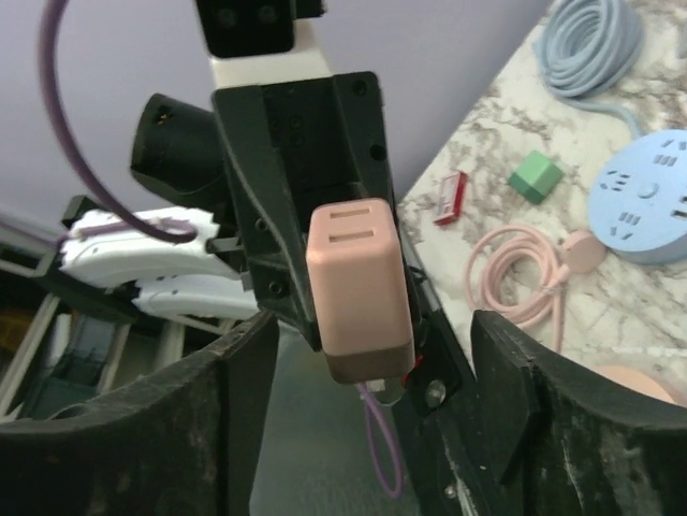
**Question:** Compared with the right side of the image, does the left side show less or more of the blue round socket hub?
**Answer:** less

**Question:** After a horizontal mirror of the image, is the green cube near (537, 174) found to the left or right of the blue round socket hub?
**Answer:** right

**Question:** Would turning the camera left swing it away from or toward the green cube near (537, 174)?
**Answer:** away from

